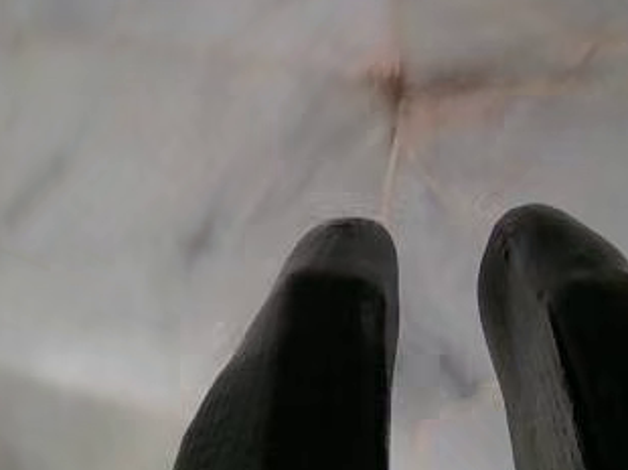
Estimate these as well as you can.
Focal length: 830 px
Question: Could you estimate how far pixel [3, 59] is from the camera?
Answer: 846 millimeters, roughly.

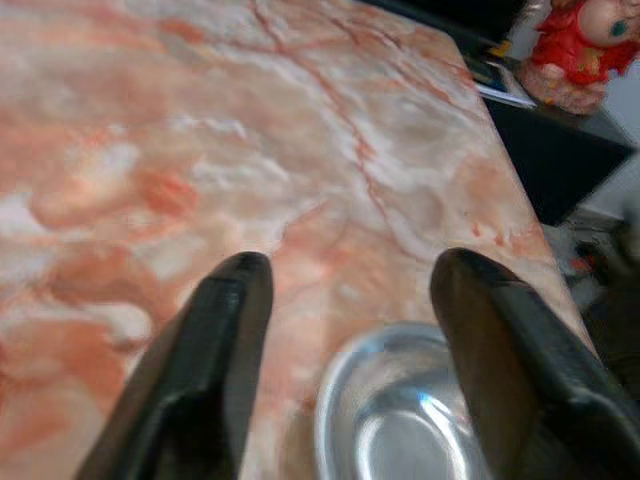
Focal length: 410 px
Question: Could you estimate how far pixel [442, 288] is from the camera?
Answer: 100 millimeters, roughly.

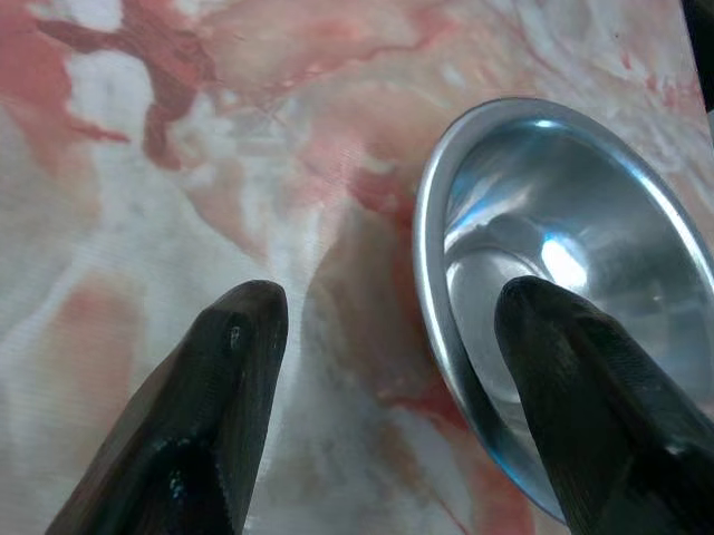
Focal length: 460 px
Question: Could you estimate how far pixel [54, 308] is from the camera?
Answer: 99 millimeters, roughly.

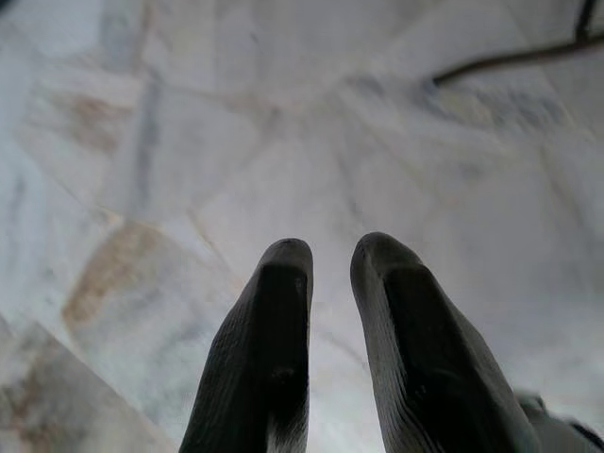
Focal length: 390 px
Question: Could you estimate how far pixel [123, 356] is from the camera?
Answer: 825 millimeters, roughly.

